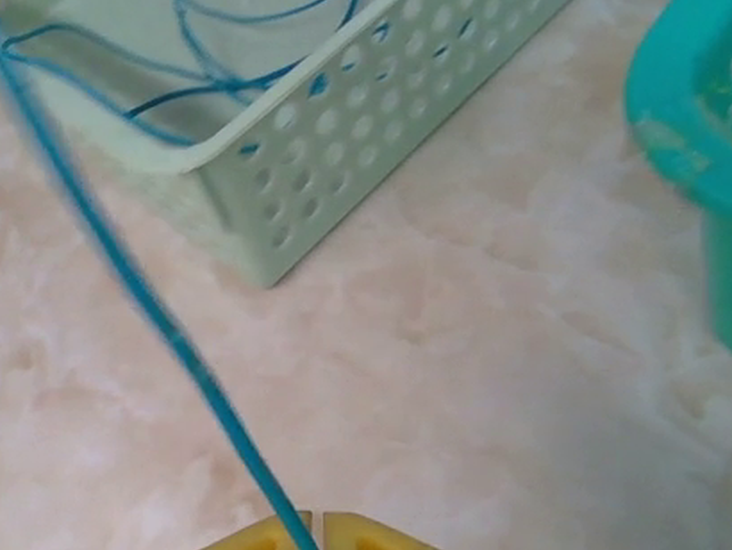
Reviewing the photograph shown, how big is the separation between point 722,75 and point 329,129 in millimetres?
112

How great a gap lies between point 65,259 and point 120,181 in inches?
1.68

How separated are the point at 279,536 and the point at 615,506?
146 mm

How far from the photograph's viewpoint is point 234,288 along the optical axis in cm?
25.9

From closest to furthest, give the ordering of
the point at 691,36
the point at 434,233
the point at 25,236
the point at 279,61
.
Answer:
the point at 691,36, the point at 434,233, the point at 25,236, the point at 279,61

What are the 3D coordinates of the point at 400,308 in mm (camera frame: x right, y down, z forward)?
(12, 12, 246)

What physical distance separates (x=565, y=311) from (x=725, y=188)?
0.11 m

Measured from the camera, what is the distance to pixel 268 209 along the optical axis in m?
0.23

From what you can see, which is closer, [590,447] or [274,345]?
[590,447]

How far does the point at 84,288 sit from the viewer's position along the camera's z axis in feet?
0.88

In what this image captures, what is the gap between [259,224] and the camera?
229 millimetres

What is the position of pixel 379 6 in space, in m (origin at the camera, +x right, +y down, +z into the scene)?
(0.004, -0.079, 0.208)

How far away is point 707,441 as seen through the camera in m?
0.21

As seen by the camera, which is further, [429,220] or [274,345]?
[429,220]

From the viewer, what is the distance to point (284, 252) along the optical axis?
24.9 cm

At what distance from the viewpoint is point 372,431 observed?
22.1 centimetres

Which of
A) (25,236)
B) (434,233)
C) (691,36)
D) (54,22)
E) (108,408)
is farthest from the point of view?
(54,22)

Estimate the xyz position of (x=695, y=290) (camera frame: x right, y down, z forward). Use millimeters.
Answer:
(107, 5, 235)

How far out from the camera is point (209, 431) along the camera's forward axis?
0.23 m

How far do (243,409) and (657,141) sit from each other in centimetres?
15.2

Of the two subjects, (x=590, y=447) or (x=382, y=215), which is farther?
(x=382, y=215)

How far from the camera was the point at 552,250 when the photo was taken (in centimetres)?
25.0

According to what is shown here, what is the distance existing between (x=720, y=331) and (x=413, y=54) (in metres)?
0.13
